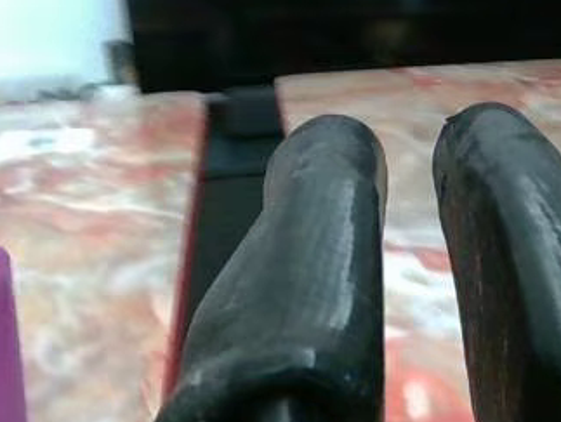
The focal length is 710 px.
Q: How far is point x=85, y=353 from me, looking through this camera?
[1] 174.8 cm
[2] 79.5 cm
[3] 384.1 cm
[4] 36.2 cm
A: [4] 36.2 cm
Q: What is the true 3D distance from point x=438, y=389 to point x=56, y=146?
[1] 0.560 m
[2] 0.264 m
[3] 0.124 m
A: [1] 0.560 m
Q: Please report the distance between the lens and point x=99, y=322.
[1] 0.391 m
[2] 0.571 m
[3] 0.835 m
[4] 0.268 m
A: [1] 0.391 m
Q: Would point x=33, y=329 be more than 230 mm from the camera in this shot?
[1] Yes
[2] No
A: [1] Yes
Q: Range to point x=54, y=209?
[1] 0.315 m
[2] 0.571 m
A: [2] 0.571 m
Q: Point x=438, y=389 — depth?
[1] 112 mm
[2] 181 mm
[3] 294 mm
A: [3] 294 mm
